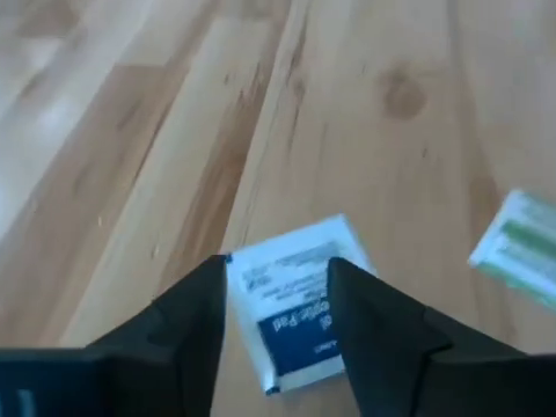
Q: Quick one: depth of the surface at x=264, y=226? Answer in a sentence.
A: From the viewpoint of this photo, the surface at x=264, y=226 is 142mm away.
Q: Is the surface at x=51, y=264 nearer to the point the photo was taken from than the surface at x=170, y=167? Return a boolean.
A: true
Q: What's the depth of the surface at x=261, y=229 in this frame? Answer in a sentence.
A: From the viewpoint of this photo, the surface at x=261, y=229 is 141mm away.
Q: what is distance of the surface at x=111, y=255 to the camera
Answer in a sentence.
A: The surface at x=111, y=255 lies at roughly 135mm from the camera.
